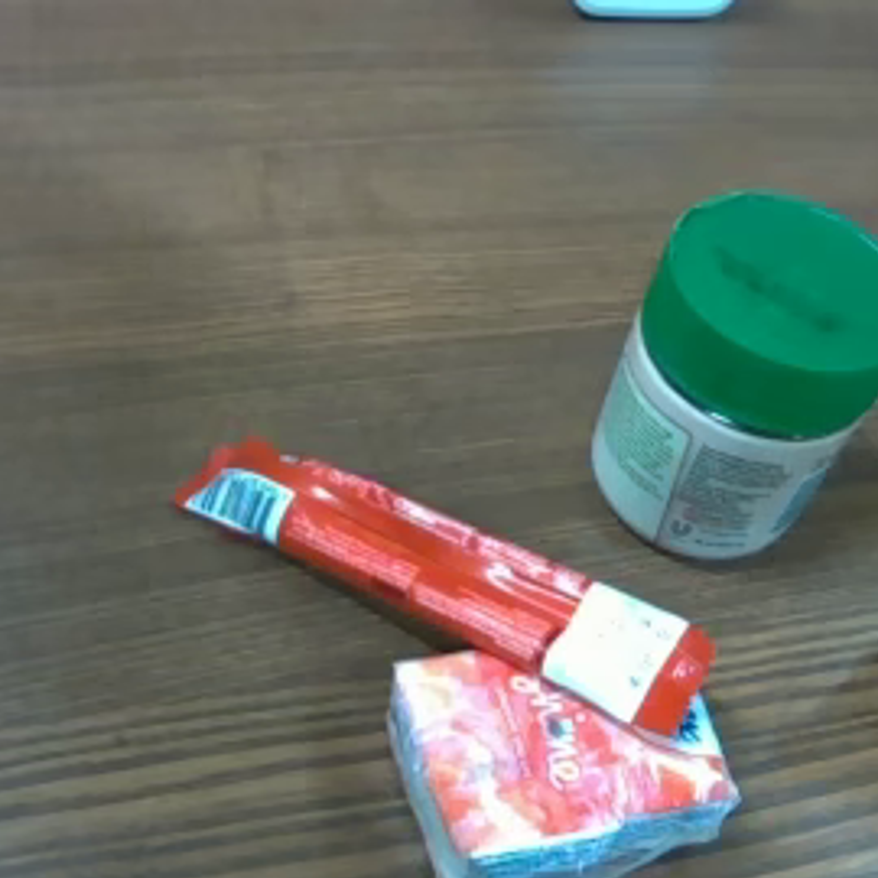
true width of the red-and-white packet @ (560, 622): 1 in
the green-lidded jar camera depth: 10 in
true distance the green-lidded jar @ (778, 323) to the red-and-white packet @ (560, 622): 4 in
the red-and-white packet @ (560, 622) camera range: 10 in
